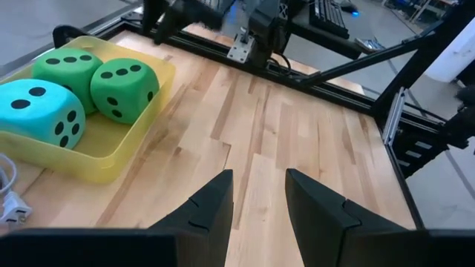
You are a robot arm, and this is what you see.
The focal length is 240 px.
**Question:** left or right: which way must the plug shift to be centred horizontally in the frame?
**Answer:** Right

**Question:** Gripper fingertips to the green die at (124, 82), straight line: more than 200 millimetres? Reply YES or NO.
**Answer:** YES

**Question:** If the gripper were moved 180 millimetres forward, would its fingertips stop short of the plug? Reply YES or NO.
**Answer:** NO

**Question:** If the robot picked up the plug and carried it over to the green die, would it move up or down in the image?
**Answer:** Up

